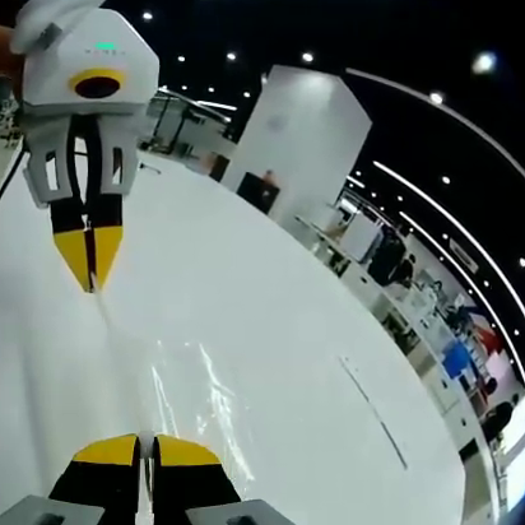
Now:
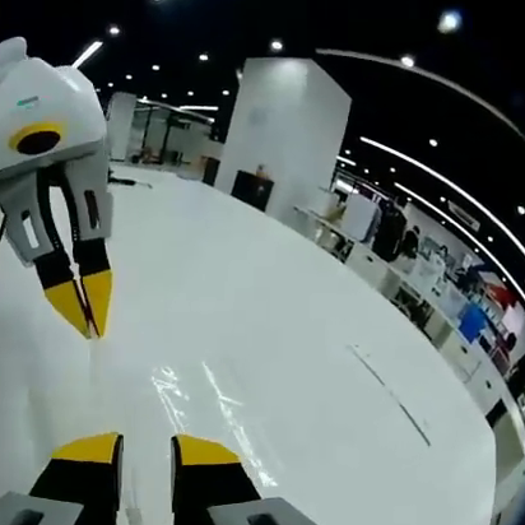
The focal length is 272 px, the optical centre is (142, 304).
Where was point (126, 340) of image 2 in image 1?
[122, 318]
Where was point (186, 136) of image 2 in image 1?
[199, 131]
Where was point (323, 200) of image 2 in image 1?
[326, 215]
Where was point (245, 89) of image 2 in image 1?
[267, 95]
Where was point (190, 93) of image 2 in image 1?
[211, 90]
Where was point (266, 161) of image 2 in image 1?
[276, 167]
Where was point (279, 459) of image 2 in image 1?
[265, 460]
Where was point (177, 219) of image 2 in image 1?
[183, 208]
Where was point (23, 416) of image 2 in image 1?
[6, 383]
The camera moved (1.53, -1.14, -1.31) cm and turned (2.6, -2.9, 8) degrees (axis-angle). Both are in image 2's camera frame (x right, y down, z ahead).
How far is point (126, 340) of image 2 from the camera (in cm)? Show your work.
In image 1: (122, 318)
Lens distortion: small
Corrected for the turn = (122, 318) rotated by (-2.6, 2.9, -8) degrees = (139, 332)
Parallax in x = 139 - 126 = 13 px
Pixels from centre = 139 - 142 = -3 px
Depth = (focal length × move right - pixels from centre × move ahead) / parallax = (272 × 1.53 - (-3) × (-1.31)) / 13 = (416.16 - 3.93) / 13 = 412.23 / 13 = 31.7 cm
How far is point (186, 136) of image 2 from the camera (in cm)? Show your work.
In image 1: (199, 131)
Lens distortion: too large to triangulate
Depth ≈ 460.4 cm
